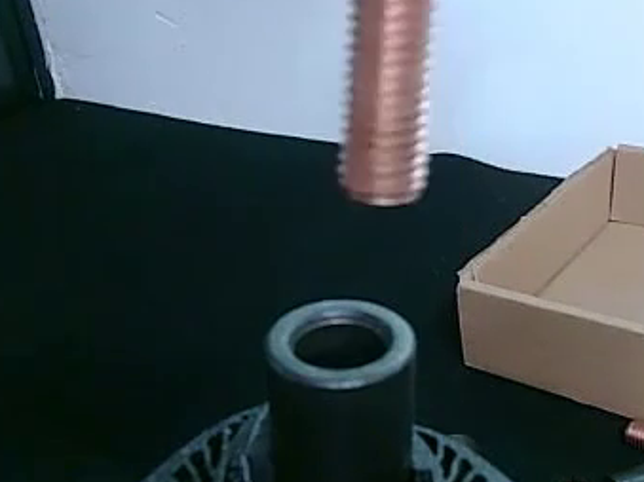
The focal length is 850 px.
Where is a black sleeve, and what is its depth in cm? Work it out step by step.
Location: (340, 427)
Opposite edges: (272, 443), (413, 443)
Span in pixels = 413 − 272 = 141 px
Physical span ≈ 1.8 cm
Distance from the camera = focal length × physical span ÷ span in pixels = 850 × 1.8 ÷ 141 = 10.9 cm
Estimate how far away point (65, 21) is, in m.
0.69
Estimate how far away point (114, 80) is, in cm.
69.5
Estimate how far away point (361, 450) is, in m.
0.11
